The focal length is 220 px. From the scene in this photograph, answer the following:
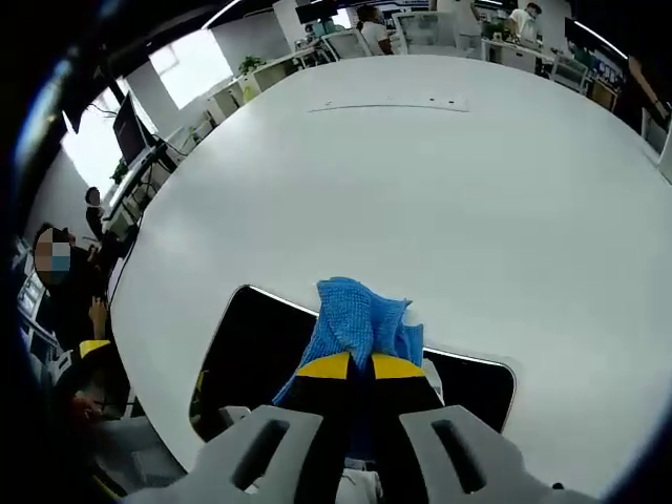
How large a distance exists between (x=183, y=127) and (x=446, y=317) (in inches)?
192.36

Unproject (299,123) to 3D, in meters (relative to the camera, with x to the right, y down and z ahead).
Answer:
(-0.089, -0.248, 0.355)

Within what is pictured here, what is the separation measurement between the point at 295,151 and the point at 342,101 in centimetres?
18.9

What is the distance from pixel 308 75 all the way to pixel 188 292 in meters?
0.91

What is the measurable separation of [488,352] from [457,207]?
0.12m

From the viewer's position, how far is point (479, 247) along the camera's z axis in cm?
15.2

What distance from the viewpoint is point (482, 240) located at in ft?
0.50

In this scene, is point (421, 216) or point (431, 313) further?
point (421, 216)

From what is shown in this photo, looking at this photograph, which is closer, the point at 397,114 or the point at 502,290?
the point at 502,290

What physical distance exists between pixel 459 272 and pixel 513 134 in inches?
9.94

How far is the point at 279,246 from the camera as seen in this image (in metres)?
0.20

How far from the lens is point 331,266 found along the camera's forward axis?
177 mm

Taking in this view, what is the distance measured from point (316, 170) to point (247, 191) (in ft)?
0.34

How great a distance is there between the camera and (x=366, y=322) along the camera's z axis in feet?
0.35

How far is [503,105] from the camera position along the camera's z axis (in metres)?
0.26

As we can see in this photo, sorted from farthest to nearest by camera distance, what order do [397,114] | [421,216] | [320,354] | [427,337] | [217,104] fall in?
1. [217,104]
2. [397,114]
3. [421,216]
4. [427,337]
5. [320,354]

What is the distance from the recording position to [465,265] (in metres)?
0.15

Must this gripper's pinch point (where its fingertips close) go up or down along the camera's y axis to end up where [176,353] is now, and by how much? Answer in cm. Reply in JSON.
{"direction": "down", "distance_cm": 5.2}

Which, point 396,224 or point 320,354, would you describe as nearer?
point 320,354

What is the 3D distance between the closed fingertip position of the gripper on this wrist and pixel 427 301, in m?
0.05

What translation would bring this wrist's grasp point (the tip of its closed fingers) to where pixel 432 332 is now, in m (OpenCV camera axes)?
(0.044, -0.005, 0.003)

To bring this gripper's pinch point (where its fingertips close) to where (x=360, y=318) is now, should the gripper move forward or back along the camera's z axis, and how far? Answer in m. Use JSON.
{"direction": "back", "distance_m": 0.018}

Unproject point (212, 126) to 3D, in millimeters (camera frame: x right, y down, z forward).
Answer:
(-2736, -2625, 3314)

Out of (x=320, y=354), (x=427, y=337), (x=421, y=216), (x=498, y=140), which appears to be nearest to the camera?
(x=320, y=354)

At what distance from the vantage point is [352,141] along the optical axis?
270 millimetres

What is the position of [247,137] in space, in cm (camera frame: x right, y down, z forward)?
(-22.1, -26.2, 40.2)

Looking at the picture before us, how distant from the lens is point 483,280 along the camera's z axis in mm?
138
